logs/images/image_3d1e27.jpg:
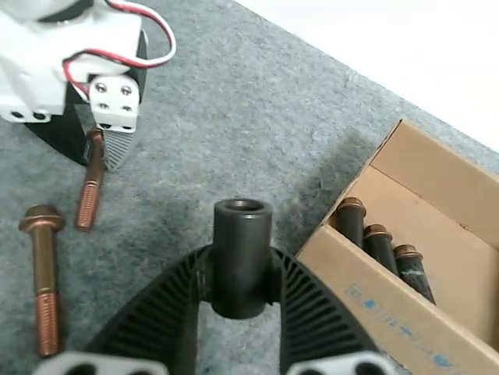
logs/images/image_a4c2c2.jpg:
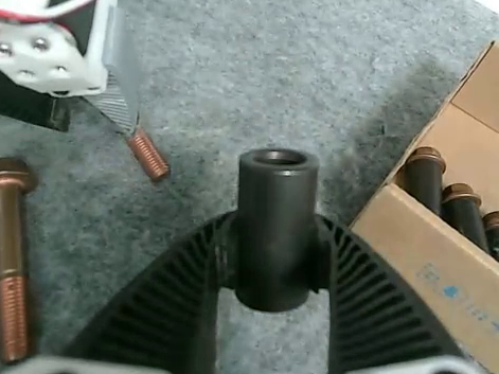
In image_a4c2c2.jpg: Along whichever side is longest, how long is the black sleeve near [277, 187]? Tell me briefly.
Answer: Roughly 4.0 cm at its longest.
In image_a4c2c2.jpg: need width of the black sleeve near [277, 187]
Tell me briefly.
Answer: Something like 2.0 cm.
